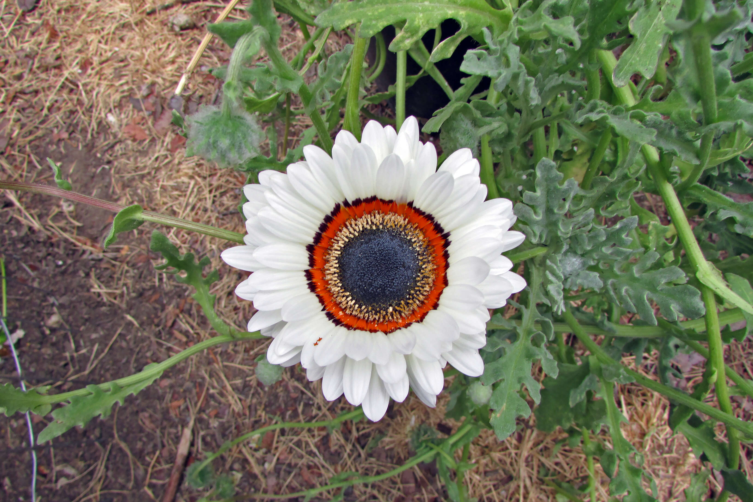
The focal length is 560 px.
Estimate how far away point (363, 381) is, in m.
0.13
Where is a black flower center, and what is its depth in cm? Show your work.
Position in the image: (379, 267)
Opposite edges: (340, 278), (417, 255)
Size in pixels = √((417 − 340)² + (278 − 255)²) = 80 px
Real size ≈ 2.1 cm
Distance from the camera = focal length × real size ÷ size in pixels = 560 × 2.1 ÷ 80 = 14.7 cm
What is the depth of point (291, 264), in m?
0.13
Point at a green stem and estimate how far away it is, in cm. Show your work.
Position in the image: (153, 369)
Opposite edges: (40, 403), (257, 331)
Size in pixels = √((257 − 40)² + (403 − 331)²) = 229 px
Real size ≈ 6.7 cm
Distance from the camera = focal length × real size ÷ size in pixels = 560 × 6.7 ÷ 229 = 16.4 cm
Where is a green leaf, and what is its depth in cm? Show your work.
Position in the image: (90, 406)
Opposite edges: (37, 438), (160, 372)
Size in pixels = √((160 − 37)² + (438 − 372)²) = 140 px
Real size ≈ 3.8 cm
Distance from the camera = focal length × real size ÷ size in pixels = 560 × 3.8 ÷ 140 = 15.2 cm
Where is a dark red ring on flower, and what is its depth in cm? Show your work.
Position in the image: (360, 211)
Opposite edges: (306, 272), (446, 251)
Size in pixels = √((446 − 306)² + (272 − 251)²) = 142 px
Real size ≈ 3.5 cm
Distance from the camera = focal length × real size ÷ size in pixels = 560 × 3.5 ÷ 142 = 13.8 cm
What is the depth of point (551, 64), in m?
0.14
